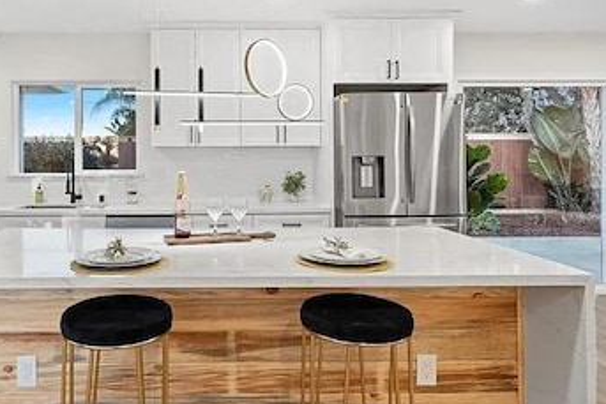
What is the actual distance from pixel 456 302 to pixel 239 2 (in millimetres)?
2711

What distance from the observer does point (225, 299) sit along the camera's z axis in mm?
2332

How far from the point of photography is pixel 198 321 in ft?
7.64

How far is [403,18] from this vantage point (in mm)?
4735

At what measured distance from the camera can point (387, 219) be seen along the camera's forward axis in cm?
457

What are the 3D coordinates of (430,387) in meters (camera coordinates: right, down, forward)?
(0.48, 0.72, 2.49)

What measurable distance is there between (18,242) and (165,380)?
101cm

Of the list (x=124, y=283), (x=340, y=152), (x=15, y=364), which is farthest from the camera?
(x=340, y=152)

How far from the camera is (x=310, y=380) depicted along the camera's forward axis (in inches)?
91.7

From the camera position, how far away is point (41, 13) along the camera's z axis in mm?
4310

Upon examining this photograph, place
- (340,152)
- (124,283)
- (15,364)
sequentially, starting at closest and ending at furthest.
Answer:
(124,283) < (15,364) < (340,152)

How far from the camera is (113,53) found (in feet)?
16.6

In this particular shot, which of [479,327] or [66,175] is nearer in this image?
[479,327]

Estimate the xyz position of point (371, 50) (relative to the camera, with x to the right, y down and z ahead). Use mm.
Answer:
(514, -1181, 4711)

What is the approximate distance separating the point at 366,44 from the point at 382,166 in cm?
97

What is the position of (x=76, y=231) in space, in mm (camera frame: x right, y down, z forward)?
(-1088, 146, 2758)

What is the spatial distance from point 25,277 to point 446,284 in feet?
4.44

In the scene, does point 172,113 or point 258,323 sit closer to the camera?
point 258,323

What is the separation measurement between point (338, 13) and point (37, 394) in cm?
345

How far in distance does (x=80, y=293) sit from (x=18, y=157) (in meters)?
3.28

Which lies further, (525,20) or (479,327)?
(525,20)

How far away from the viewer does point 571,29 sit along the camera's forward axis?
552cm

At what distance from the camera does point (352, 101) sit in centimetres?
455
